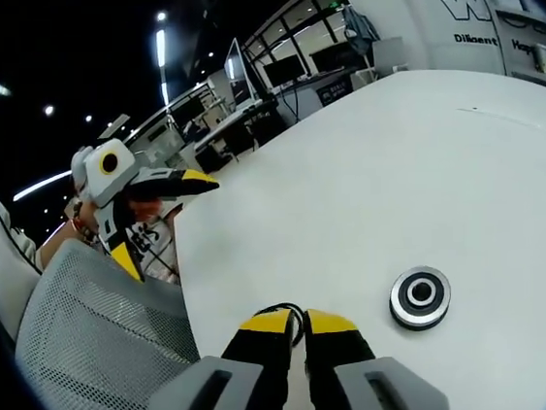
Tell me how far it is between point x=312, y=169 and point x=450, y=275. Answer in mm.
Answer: About 255 mm apart.
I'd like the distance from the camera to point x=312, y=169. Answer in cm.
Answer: It's roughly 32.3 cm from the lens.
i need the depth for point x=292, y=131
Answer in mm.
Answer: About 562 mm.
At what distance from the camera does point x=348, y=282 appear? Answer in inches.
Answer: Approximately 5.9 in.
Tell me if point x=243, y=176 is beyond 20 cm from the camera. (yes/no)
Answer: yes
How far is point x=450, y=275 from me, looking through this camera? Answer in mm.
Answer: Point x=450, y=275 sits about 101 mm away.
